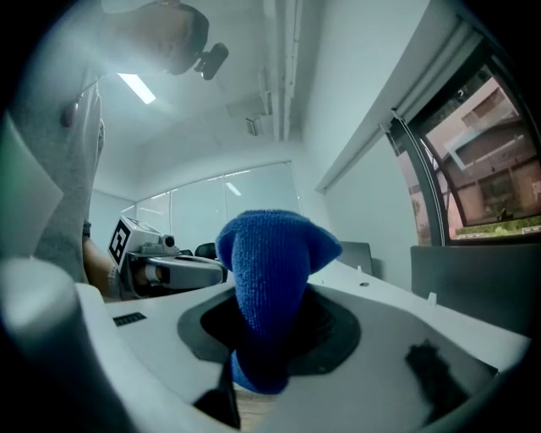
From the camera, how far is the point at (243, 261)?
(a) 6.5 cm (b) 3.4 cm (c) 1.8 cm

a

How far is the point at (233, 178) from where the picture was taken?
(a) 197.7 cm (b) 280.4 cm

a

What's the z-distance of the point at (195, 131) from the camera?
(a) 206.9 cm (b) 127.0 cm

a

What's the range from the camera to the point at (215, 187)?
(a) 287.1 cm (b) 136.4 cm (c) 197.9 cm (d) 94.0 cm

c

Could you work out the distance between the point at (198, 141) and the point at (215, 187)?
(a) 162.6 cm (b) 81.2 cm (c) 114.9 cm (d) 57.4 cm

c

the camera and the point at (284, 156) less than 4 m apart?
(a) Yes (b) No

a

